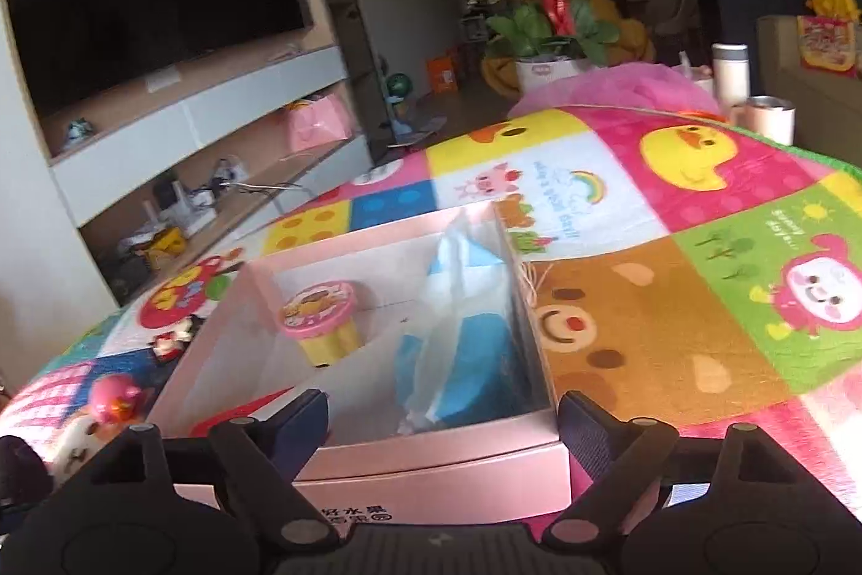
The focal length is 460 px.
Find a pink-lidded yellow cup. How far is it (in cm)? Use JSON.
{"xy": [323, 323], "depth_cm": 24.0}
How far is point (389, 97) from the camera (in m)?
2.690
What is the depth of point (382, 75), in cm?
255.4
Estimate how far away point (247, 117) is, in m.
1.626
